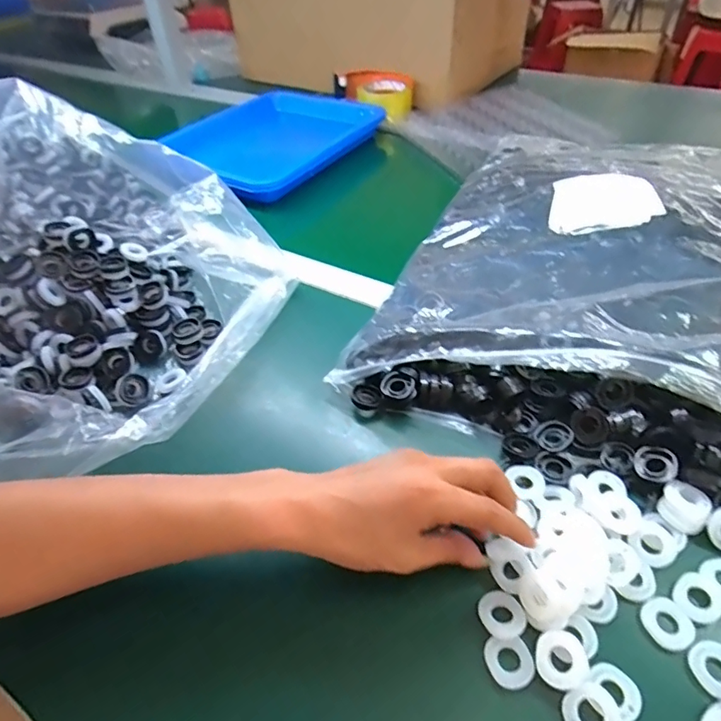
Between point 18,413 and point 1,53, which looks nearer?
point 18,413

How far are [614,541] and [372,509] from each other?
0.529ft

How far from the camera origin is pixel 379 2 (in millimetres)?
1186

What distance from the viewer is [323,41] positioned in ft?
4.14

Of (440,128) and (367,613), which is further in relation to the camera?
(440,128)

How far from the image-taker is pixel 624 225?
1.392ft

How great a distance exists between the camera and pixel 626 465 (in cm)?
35.2

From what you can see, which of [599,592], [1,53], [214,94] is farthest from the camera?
[1,53]

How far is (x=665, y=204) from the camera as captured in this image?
16.78 inches

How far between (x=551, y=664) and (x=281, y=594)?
171 mm

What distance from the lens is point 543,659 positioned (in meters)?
0.27

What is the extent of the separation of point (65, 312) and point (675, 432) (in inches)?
20.65

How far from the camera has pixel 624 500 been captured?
1.089 ft

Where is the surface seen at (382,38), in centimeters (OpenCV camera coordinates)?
(5.6, -82.7, 128.2)

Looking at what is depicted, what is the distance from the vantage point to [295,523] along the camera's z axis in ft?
0.93

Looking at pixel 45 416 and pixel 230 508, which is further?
pixel 45 416

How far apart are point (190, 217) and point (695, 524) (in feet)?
1.60

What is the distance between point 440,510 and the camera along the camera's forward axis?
0.901 ft

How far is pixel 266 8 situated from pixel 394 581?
1232mm

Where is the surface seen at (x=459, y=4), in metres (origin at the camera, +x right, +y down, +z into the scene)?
(0.159, -0.570, 0.799)

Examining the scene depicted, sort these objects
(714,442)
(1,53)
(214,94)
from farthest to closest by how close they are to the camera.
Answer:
(1,53)
(214,94)
(714,442)

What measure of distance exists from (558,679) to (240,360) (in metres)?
0.34

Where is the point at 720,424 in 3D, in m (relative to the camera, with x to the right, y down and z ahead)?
(0.250, 0.044, 0.346)
